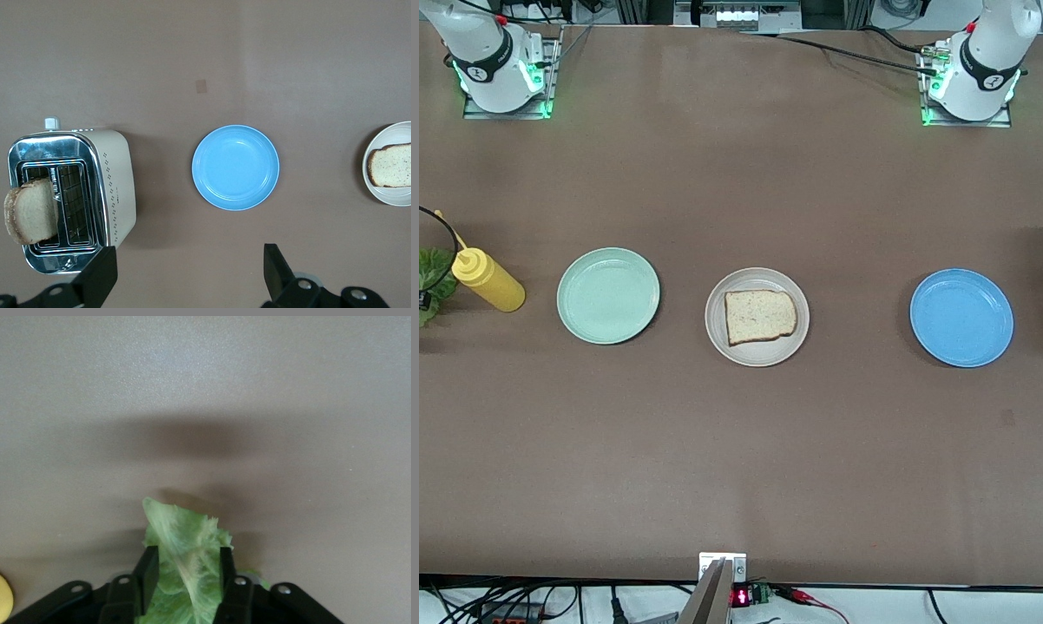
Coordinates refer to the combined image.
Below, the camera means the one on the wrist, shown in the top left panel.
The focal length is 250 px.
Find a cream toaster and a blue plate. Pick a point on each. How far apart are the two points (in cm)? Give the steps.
Cream toaster: pixel (113, 186), depth ≈ 45.6 cm
Blue plate: pixel (236, 167), depth ≈ 58.4 cm
Gap across the image ≈ 24.1 cm
Depth gap = 58.4 - 45.6 = 12.8 cm
Distance = √(gap across the image² + depth gap²) = √(24.1² + 12.8²) = 27.3 cm
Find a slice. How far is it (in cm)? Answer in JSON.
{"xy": [390, 165], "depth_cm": 56.9}
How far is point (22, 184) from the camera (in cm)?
41.1
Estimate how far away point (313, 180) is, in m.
0.594
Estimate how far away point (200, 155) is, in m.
0.570
